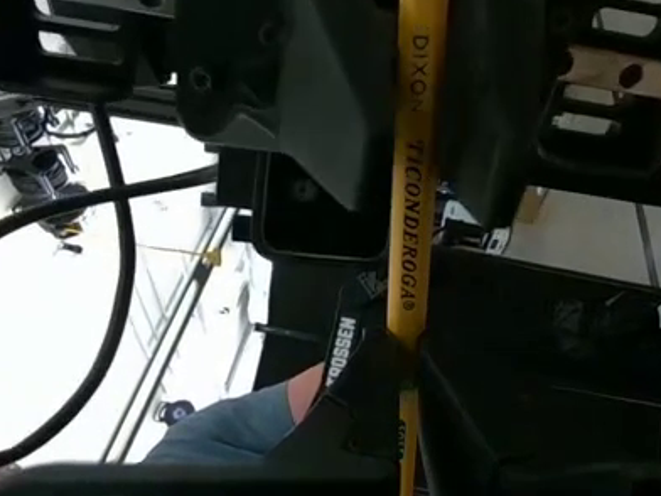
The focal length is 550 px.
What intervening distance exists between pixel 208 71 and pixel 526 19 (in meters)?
0.073

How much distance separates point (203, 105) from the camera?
4.96 inches

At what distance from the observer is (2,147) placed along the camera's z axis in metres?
2.529

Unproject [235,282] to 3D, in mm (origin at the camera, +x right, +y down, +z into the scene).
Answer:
(-878, 321, 5071)

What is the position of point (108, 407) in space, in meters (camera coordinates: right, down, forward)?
(-1.400, 1.008, 3.457)

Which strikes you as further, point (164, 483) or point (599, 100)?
point (599, 100)

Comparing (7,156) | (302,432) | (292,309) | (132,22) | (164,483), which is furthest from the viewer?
(7,156)

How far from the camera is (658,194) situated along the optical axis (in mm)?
514

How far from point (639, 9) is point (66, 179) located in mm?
2968

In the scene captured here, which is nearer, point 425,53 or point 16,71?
point 425,53

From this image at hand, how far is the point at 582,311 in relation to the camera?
769 millimetres

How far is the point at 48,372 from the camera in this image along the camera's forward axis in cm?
309.6

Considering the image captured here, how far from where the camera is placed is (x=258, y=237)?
185mm

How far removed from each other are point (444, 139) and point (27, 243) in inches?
124.51

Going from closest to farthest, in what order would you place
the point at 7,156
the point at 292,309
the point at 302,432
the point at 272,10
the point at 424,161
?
1. the point at 302,432
2. the point at 424,161
3. the point at 272,10
4. the point at 292,309
5. the point at 7,156

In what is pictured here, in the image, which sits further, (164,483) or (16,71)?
(16,71)

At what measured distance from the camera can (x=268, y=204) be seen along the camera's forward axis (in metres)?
0.181

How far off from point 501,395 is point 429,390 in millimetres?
14

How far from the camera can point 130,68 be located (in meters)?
0.143

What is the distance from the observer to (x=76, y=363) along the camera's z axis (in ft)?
10.935

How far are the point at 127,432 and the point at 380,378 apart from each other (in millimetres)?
3670

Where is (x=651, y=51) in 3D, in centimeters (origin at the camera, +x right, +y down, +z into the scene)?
(8.4, -5.1, 13.8)

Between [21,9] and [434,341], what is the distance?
12.7 cm
